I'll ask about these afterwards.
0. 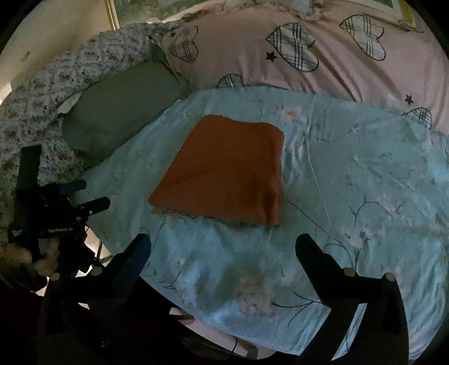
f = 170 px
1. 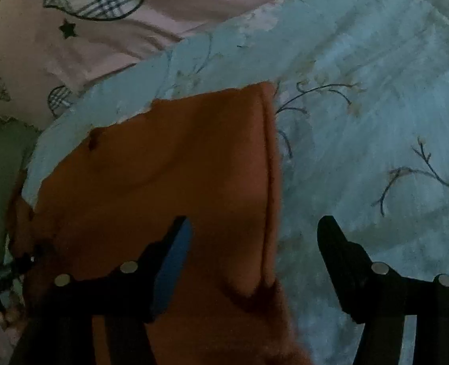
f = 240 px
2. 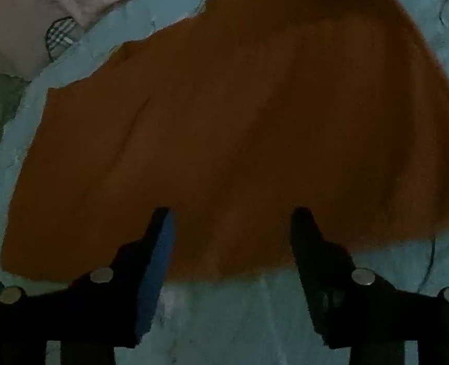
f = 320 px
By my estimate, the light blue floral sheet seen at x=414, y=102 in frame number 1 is 132 mm from the camera.
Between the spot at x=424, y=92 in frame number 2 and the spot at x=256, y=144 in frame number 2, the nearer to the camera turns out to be the spot at x=424, y=92 in frame number 2.
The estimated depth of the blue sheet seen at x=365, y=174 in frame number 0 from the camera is 272 mm.
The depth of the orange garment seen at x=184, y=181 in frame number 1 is 199 mm.
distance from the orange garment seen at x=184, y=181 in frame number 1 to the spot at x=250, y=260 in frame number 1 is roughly 89 mm
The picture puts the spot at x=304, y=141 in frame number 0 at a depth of 410 mm.
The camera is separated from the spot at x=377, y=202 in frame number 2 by 139 mm.
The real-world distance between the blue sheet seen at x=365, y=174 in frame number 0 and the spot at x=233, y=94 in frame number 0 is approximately 543 mm.
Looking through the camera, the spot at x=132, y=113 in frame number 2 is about 324 mm away.
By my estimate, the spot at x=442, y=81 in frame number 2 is 132 mm from the camera.
